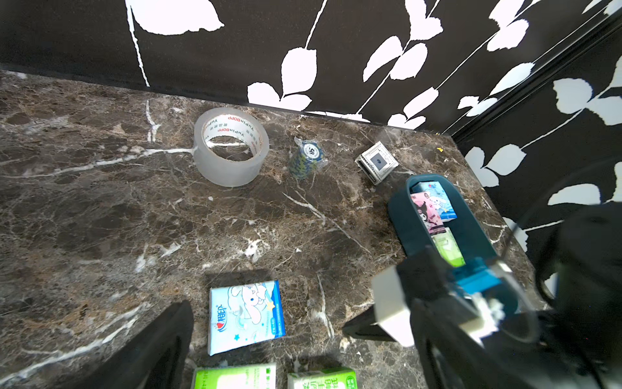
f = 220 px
Prompt: What gripper opening do I need for the blue pack at (x=247, y=308)? (Unit: inches)
Response: 2.8 inches.

